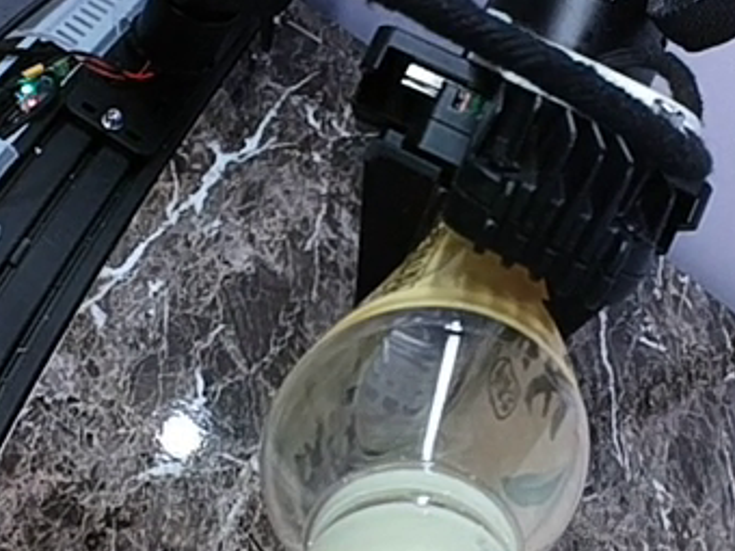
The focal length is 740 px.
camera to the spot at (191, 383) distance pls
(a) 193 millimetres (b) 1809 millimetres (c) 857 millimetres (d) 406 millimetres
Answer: d
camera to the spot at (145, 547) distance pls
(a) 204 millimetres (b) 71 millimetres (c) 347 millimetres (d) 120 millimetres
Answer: c
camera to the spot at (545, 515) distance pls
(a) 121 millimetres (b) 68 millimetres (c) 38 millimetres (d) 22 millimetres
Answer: a
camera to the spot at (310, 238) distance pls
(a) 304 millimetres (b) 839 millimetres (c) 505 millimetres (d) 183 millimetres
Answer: c
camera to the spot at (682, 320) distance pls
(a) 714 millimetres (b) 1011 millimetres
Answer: a
